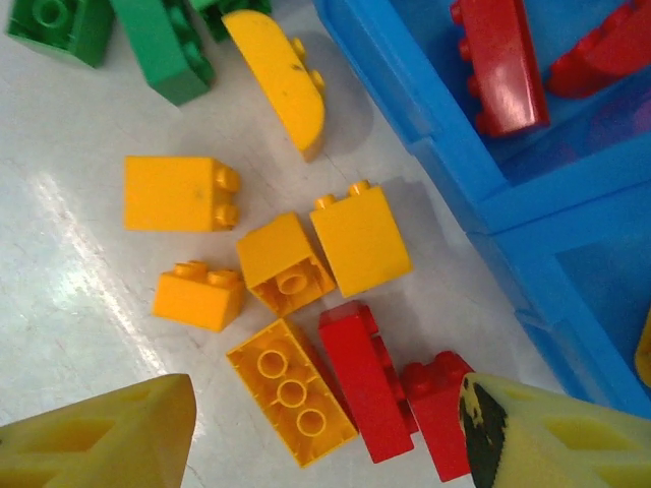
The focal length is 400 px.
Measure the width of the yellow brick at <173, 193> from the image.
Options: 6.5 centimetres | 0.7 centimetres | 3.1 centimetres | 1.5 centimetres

3.1 centimetres

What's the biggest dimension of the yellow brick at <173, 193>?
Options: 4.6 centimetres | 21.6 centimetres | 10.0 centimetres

4.6 centimetres

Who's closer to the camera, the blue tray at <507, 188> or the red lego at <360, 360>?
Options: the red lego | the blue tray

the blue tray

